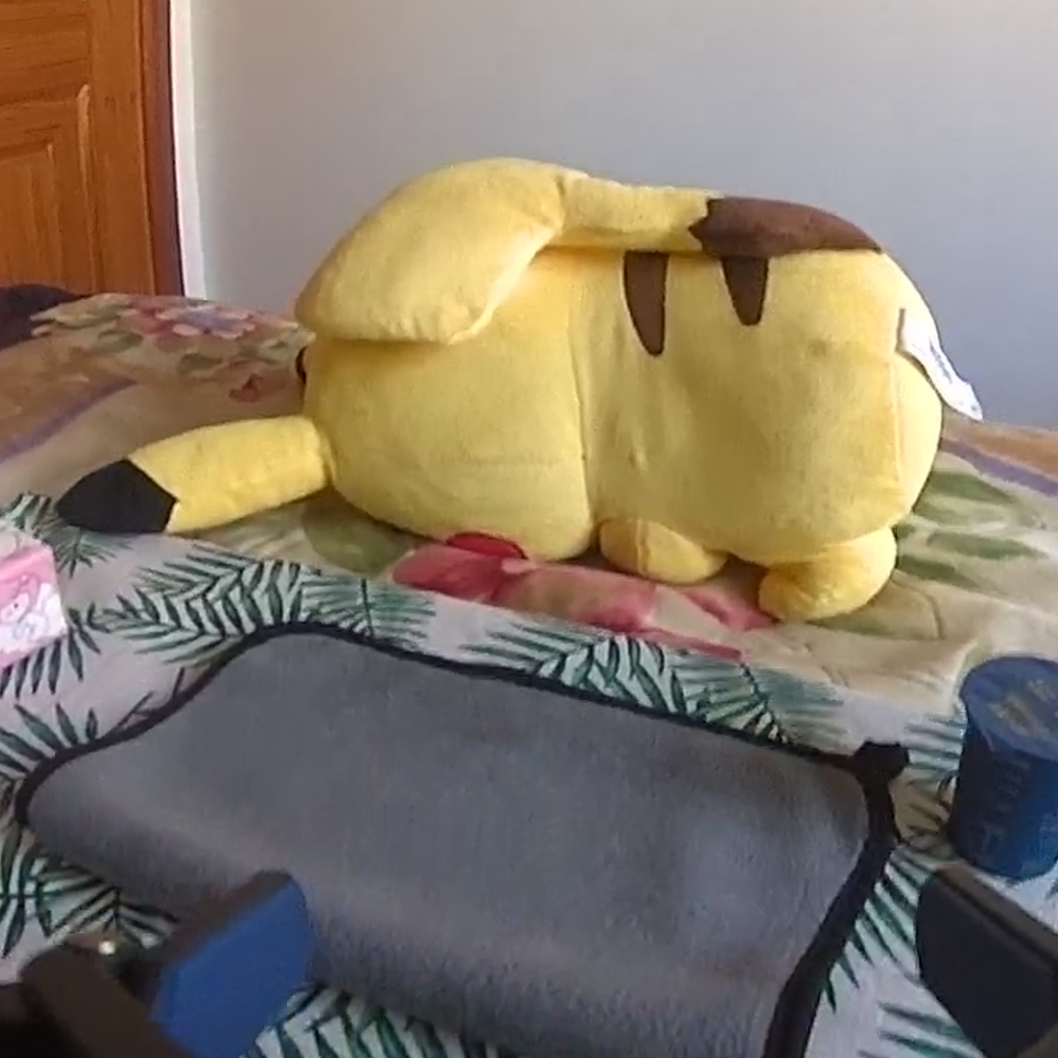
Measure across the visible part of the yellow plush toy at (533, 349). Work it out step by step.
Physical size ≈ 22.1 cm
Endpoints: (509, 540), (557, 167)
Size in the image = √((557 - 509)² + (540 - 167)²) = 376 px
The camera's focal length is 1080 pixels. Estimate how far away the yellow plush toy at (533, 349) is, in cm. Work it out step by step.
Distance from the camera = focal length × physical size / size in the image = 1080 × 22.1 / 376 = 63.5 cm
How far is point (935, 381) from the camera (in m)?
0.557
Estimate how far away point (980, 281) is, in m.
1.435
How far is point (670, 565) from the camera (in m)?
0.612
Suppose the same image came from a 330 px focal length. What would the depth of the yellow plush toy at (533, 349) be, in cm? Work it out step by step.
Distance from the camera = focal length × physical size / size in the image = 330 × 22.1 / 376 = 19.4 cm
